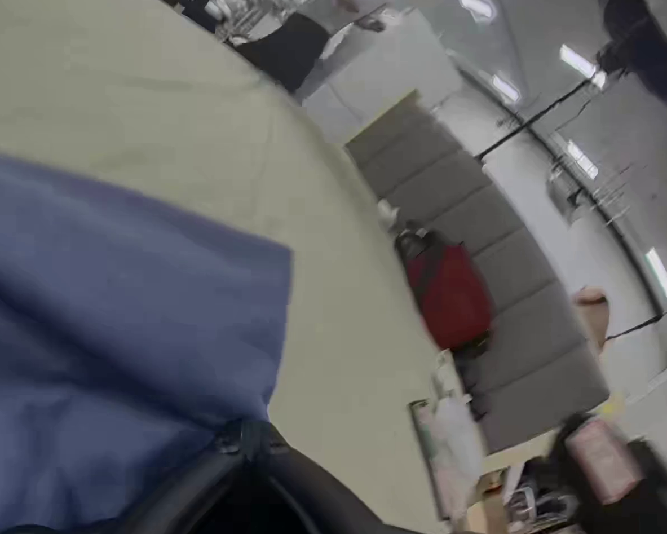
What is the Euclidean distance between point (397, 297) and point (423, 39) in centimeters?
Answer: Roughly 310.7 cm in a straight line.
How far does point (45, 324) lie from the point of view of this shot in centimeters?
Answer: Somewhere near 8.2 cm.
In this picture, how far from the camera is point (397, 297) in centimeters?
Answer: Somewhere near 59.4 cm.
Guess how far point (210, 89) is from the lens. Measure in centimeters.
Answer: 40.1 cm or so.
